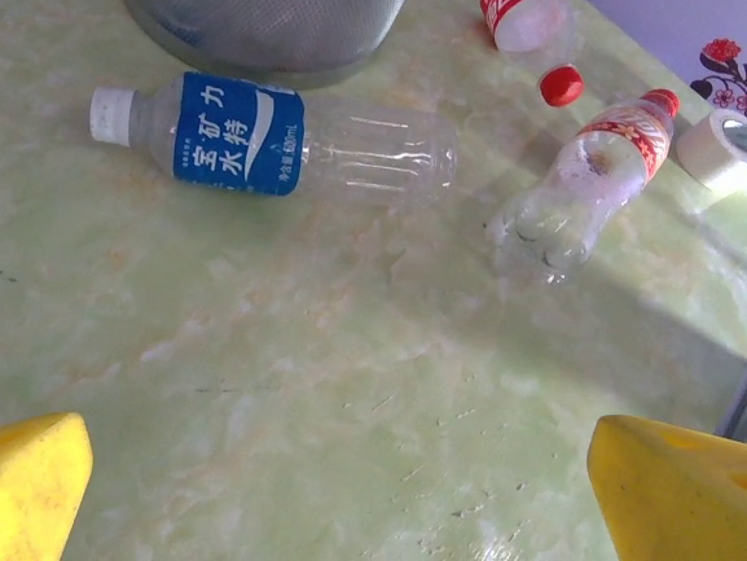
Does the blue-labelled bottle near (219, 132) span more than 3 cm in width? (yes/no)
Yes

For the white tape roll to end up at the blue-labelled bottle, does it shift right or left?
left

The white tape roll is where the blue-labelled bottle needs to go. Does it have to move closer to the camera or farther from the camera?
farther

